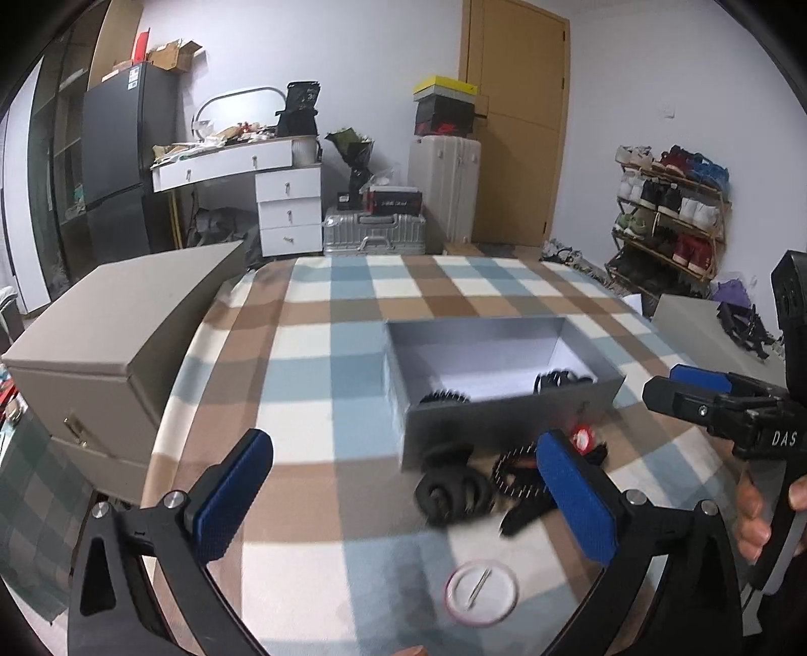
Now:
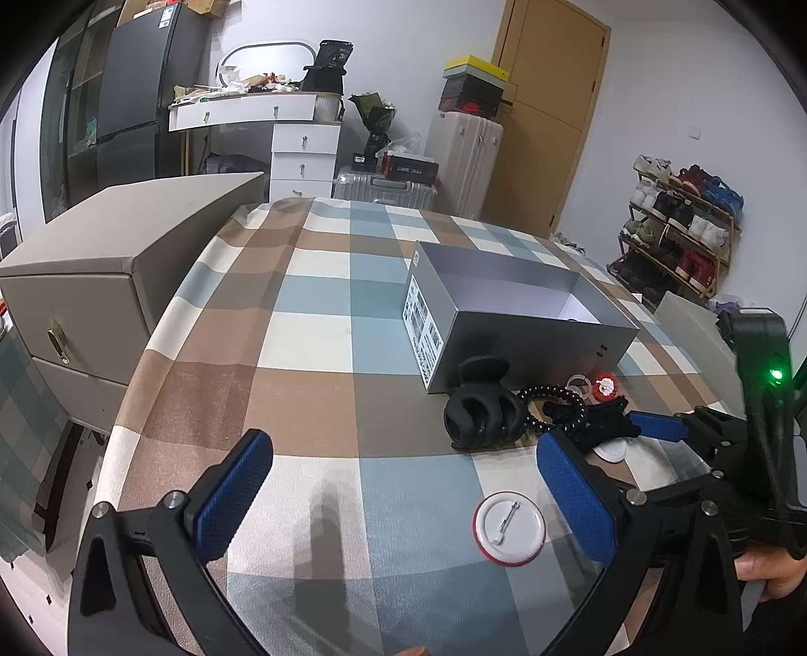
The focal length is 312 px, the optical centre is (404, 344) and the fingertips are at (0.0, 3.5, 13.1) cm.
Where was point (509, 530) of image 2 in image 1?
[480, 596]
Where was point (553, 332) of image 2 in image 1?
[523, 406]
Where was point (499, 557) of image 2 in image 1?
[470, 620]
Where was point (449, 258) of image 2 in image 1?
[418, 332]
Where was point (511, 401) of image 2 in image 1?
[476, 480]
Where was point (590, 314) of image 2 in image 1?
[577, 360]
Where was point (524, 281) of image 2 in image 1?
[505, 337]
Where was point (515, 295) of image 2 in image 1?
[496, 353]
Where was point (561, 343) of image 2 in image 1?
[534, 412]
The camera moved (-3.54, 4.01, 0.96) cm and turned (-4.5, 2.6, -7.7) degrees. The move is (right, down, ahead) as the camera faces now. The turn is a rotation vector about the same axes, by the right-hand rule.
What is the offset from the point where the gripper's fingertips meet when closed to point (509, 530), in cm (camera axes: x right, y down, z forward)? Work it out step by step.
Match in image 1: (480, 596)
Lens distortion: too large to triangulate
Estimated depth ~ 13.3 cm
Right of the camera ~ 5.4 cm
Down from the camera ~ 9.6 cm
Offset = (right, down, depth) - fingertips = (5.4, 9.6, 13.3) - (0.0, 3.5, 13.1) = (5.4, 6.1, 0.2) cm
Between the fingers? no
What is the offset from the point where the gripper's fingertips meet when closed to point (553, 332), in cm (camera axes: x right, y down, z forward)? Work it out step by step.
Match in image 1: (523, 406)
Lens distortion: too large to triangulate
Estimated depth ~ 18.7 cm
Right of the camera ~ 9.7 cm
Down from the camera ~ -0.8 cm
Offset = (right, down, depth) - fingertips = (9.7, -0.8, 18.7) - (0.0, 3.5, 13.1) = (9.7, -4.3, 5.6) cm
Between the fingers? no
